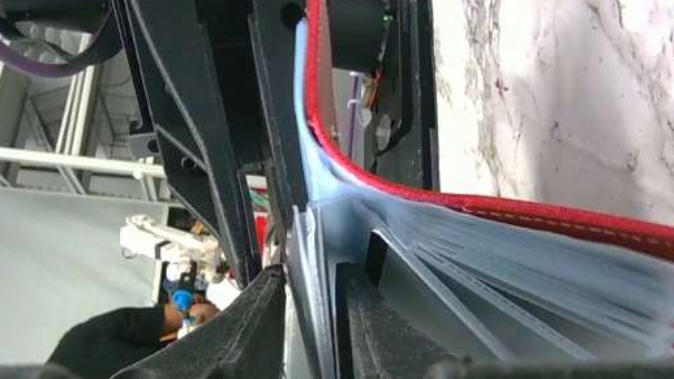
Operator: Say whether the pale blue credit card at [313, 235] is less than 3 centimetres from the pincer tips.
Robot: yes
